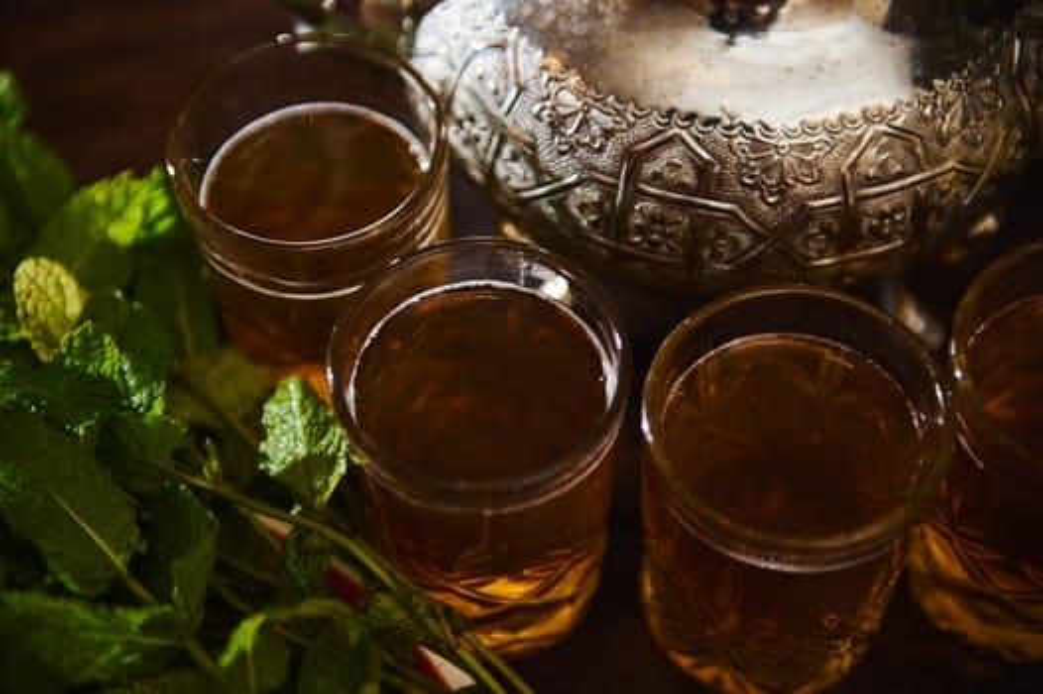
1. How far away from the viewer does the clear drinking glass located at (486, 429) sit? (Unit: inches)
about 19.5 in
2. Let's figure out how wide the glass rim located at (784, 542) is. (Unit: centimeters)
about 5.8 cm
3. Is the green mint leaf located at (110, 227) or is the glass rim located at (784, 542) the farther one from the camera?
the green mint leaf
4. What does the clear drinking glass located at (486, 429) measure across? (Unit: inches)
about 2.2 in
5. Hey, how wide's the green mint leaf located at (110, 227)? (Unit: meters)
about 0.021 m
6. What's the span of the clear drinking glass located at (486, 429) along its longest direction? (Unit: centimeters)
about 8.5 cm
